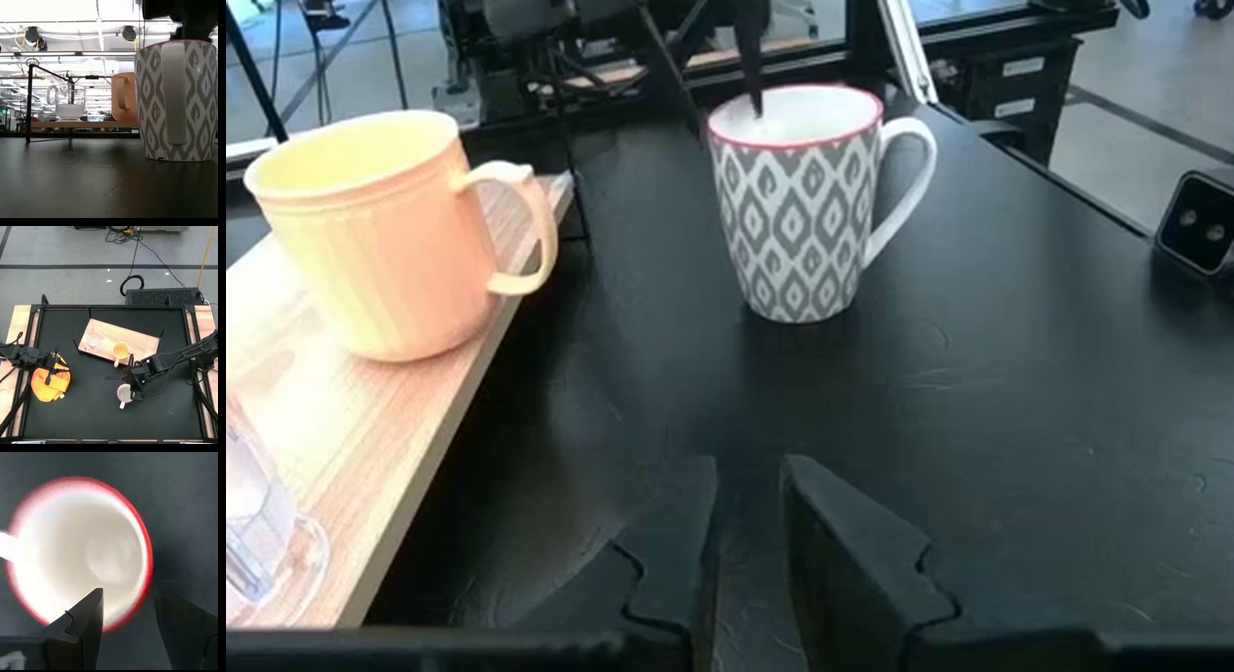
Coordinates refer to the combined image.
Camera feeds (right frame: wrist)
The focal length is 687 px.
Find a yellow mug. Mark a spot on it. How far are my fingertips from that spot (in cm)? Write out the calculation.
Where the fingertips would meet: at (751, 492), depth: about 11.0 cm
Yellow mug: at (389, 228), depth: about 26.5 cm
Ahead = object depth - fingertip depth = 26.5 - 11.0 = 15.5 cm
Right of the fingertips: about -12.6 cm
Down from the fingertips: about -7.5 cm
Total distance = sqrt(ahead^2 + right^2 + down^2) = sqrt(15.5^2 + (-12.6)^2 + (-7.5)^2) = 21.3 cm
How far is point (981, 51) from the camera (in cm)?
71.6
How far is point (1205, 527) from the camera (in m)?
0.248
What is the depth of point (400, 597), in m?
0.268
